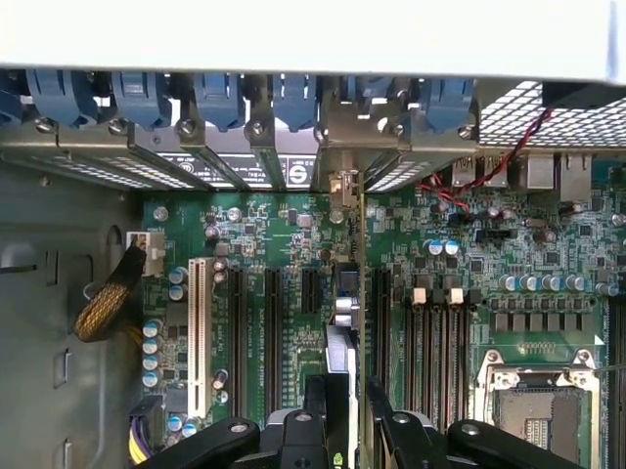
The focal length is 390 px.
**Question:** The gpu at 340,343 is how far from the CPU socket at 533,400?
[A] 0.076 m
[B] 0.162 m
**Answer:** B

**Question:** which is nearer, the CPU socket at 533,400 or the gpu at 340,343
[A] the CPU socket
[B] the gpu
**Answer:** B

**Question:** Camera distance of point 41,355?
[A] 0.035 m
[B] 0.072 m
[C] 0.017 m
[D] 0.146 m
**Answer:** D

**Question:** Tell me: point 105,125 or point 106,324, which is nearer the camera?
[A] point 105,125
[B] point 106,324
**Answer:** A

